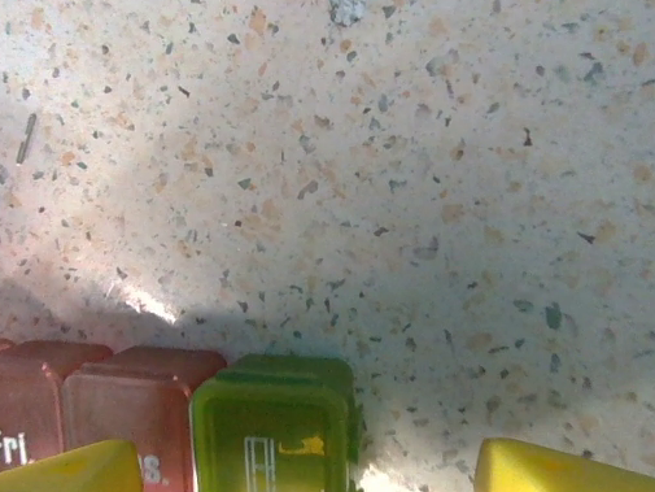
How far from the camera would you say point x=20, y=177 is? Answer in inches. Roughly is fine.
5 in.
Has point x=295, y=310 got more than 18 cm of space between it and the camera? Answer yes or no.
No.
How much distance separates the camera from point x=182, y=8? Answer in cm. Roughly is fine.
11 cm.
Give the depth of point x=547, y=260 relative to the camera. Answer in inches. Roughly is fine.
4 in.
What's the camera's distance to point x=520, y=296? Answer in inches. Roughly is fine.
4 in.
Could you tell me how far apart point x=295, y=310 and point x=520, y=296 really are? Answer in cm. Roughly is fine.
5 cm.
